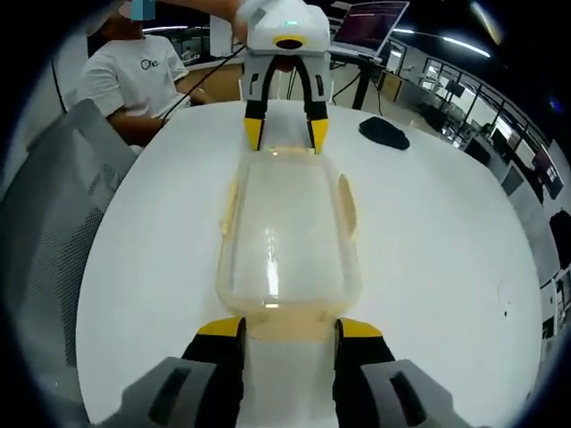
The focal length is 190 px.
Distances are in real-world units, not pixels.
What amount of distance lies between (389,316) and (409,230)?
4.05 inches

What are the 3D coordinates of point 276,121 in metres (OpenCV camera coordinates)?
(-0.018, -0.183, 0.286)

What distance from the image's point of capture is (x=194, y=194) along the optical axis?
0.602 ft

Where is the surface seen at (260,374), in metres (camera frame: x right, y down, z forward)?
(-0.018, 0.103, 0.101)

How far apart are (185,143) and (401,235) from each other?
32.1 centimetres

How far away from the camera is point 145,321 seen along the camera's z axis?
4.30 inches

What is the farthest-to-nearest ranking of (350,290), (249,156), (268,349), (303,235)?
1. (249,156)
2. (303,235)
3. (350,290)
4. (268,349)

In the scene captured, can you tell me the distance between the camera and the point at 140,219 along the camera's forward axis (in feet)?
0.529

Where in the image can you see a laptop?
(370,22)

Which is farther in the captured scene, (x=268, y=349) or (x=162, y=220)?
(x=162, y=220)

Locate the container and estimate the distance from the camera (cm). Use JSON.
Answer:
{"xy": [285, 232], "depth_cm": 16.3}

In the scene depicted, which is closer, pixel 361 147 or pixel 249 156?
pixel 249 156

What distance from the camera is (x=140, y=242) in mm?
147

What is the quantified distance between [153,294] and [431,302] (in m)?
0.259

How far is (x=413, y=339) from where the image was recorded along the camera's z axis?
116 millimetres

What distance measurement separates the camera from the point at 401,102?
9.798 feet

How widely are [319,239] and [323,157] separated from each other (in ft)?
0.410

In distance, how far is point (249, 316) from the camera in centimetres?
11.6

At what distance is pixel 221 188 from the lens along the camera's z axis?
0.191m

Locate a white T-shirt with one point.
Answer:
[134, 76]

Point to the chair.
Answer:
(45,232)
